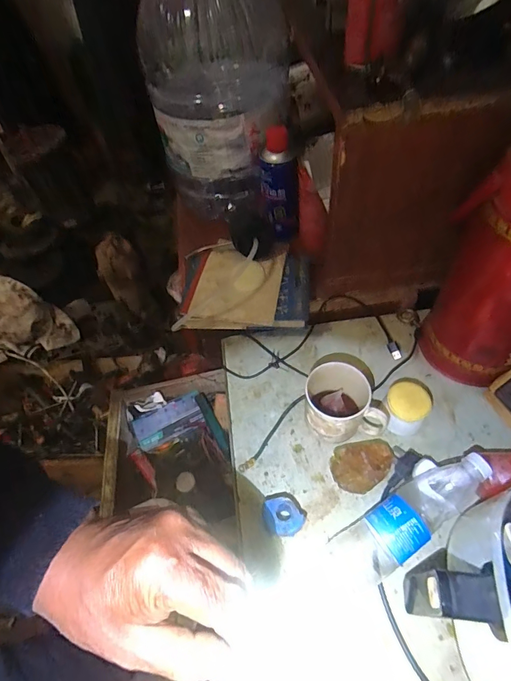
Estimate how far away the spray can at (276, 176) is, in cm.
69.2
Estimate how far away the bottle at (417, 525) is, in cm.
46.8
